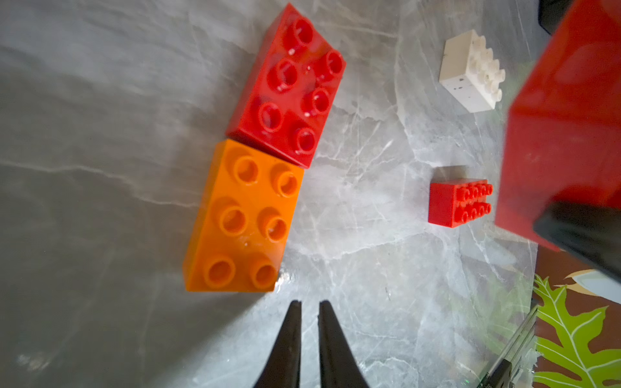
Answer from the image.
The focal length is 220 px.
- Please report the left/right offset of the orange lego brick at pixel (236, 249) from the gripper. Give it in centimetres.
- 2.5 cm left
